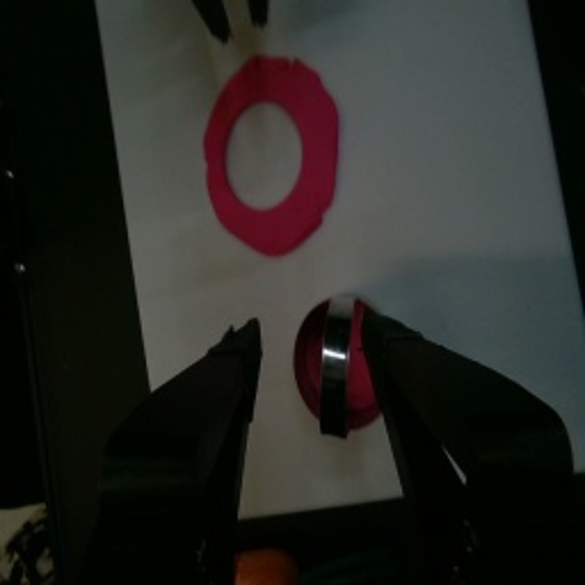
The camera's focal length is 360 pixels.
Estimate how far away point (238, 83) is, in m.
0.22
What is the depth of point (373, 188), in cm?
20.3
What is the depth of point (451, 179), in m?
0.19
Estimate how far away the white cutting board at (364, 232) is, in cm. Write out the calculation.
Real size ≈ 25.2 cm
Edges: (135, 264), (561, 205)
Size in the image = √((561 - 135)² + (264 - 205)²) = 430 px
Distance = focal length · real size / size in the image = 360 · 25.2 / 430 = 21.1 cm
